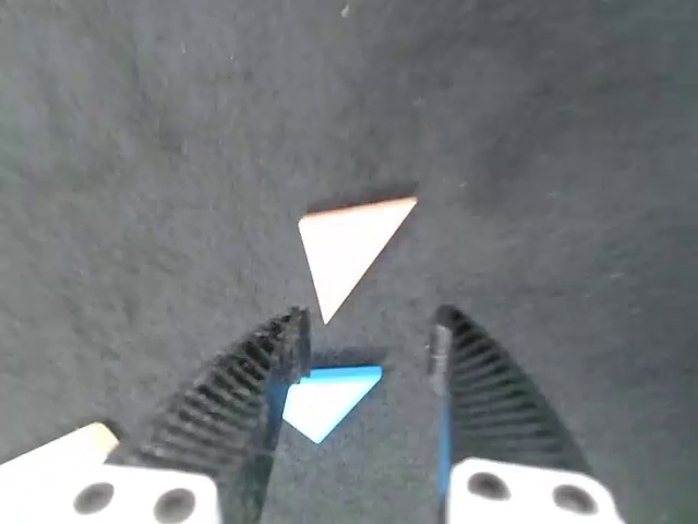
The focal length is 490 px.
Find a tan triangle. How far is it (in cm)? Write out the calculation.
Position in the image: (347, 246)
Opposite edges: (308, 214), (372, 261)
Size in the image = √((372 - 308)² + (261 - 214)²) = 79 px
True size ≈ 2.4 cm
Depth = focal length · true size / size in the image = 490 · 2.4 / 79 = 14.9 cm
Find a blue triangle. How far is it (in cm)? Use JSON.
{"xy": [328, 396], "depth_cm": 16.7}
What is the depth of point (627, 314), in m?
0.15
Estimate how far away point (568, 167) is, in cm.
14.0
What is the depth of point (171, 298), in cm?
16.9
